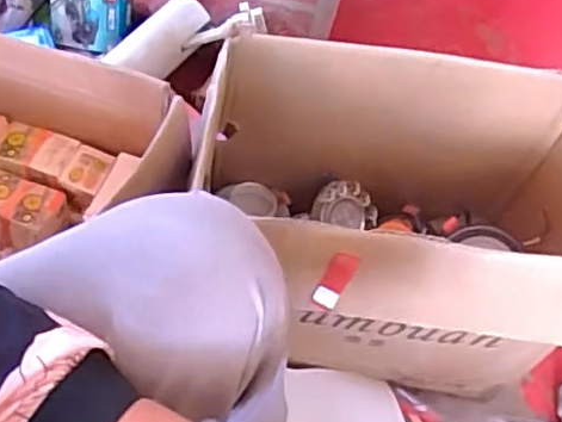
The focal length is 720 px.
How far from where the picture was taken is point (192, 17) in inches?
37.54

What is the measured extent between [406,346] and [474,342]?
2.45 inches

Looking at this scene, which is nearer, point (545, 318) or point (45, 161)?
point (545, 318)

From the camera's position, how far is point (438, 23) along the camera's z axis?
1247mm

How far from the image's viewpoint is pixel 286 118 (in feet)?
2.613

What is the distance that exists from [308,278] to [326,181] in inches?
10.79

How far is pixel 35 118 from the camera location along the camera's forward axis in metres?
0.763

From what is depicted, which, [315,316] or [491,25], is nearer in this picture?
[315,316]

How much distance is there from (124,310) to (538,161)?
56.4 centimetres

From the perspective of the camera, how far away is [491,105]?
0.757m

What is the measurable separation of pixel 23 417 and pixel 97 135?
17.91 inches

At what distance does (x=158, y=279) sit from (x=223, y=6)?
27.97 inches

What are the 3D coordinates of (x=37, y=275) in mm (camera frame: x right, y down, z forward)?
(-139, 37, 399)

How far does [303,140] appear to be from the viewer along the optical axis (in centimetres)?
82.3

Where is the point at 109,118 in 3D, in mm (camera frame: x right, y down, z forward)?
(-170, -91, 690)

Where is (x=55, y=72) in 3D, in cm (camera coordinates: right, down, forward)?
(-21.8, -13.4, 66.1)

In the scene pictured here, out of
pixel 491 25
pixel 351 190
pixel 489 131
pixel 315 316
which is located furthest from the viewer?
pixel 491 25

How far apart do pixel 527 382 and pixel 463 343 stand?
194 mm

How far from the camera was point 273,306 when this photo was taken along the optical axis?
42.2cm

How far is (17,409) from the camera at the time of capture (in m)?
0.325

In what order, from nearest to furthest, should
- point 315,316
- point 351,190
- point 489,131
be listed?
point 315,316
point 489,131
point 351,190

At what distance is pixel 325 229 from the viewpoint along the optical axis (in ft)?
1.931
